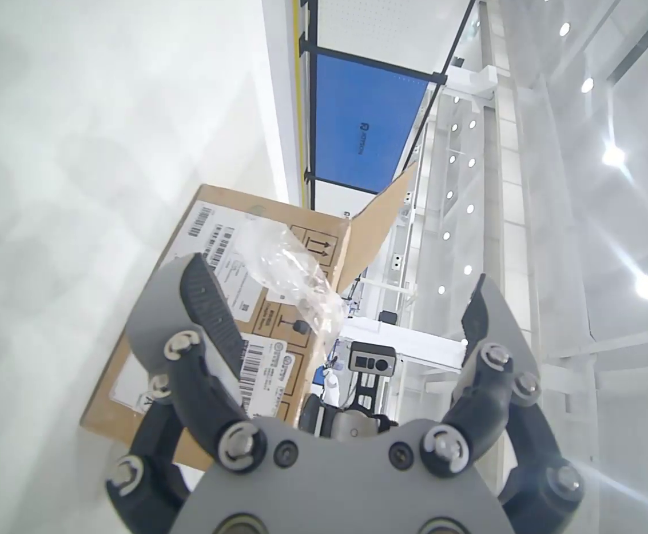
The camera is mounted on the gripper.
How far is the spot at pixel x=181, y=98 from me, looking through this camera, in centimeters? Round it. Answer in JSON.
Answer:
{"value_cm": 22}
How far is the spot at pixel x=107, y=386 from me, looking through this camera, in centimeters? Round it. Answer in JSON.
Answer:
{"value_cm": 22}
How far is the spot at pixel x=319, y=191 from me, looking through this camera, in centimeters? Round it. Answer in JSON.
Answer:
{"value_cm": 346}
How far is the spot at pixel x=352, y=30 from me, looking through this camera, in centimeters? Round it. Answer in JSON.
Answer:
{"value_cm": 184}
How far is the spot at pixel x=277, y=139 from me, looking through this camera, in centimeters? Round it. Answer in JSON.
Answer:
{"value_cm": 46}
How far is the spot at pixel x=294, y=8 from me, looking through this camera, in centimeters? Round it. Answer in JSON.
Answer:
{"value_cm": 172}
